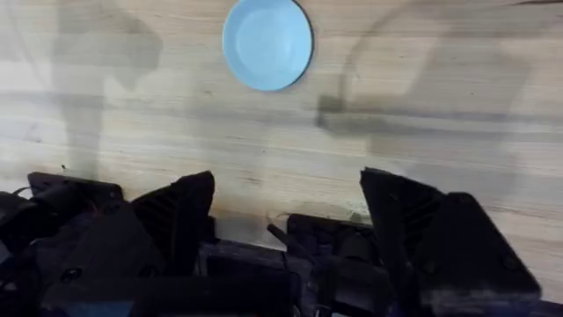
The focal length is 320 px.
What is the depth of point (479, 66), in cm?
34.3
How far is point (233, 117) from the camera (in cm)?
44.5
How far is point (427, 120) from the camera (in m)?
0.38
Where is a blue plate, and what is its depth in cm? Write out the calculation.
Pixel: (266, 43)
Edges: (222, 45), (313, 45)
Size in the image = 313 − 222 = 91 px
Real size ≈ 11.7 cm
Depth = focal length × real size / size in the image = 320 × 11.7 / 91 = 41.1 cm
